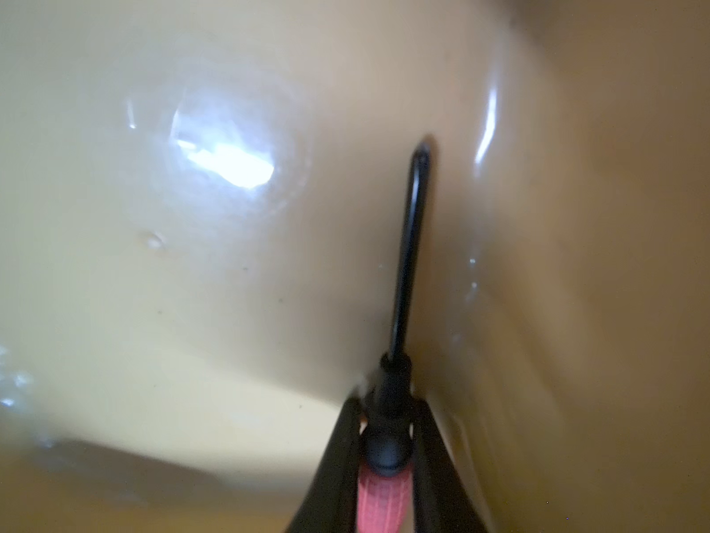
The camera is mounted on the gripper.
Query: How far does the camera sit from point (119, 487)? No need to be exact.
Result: 11 centimeters
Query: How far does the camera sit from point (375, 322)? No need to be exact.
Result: 8 centimeters
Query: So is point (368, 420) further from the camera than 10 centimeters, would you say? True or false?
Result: false
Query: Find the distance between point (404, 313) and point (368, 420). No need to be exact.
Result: 3 centimeters
